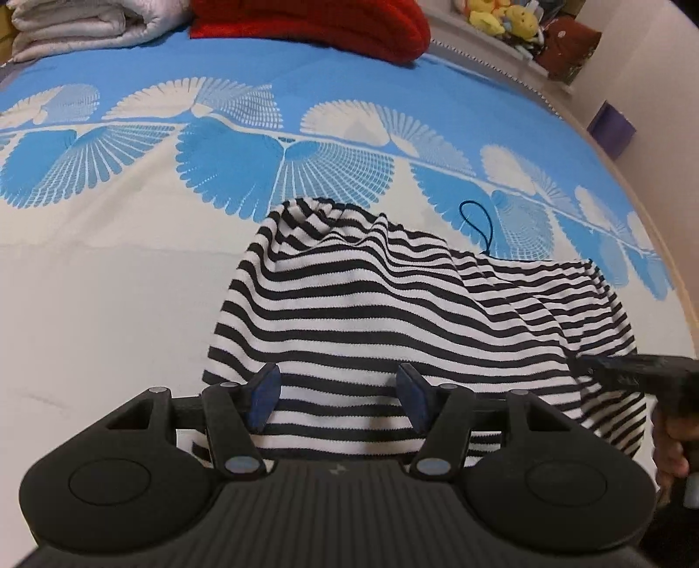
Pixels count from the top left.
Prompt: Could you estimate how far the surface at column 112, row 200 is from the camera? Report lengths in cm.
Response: The surface at column 112, row 200 sits about 22.6 centimetres away.

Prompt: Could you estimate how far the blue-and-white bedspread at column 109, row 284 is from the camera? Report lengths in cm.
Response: The blue-and-white bedspread at column 109, row 284 sits about 18.9 centimetres away.

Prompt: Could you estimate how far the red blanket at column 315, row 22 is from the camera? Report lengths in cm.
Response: The red blanket at column 315, row 22 sits about 49.7 centimetres away.

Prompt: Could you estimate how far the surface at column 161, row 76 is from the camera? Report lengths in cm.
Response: The surface at column 161, row 76 sits about 35.5 centimetres away.

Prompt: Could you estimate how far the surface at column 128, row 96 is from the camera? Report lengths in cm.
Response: The surface at column 128, row 96 sits about 31.2 centimetres away.

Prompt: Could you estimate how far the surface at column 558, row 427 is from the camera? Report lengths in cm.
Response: The surface at column 558, row 427 sits about 6.8 centimetres away.

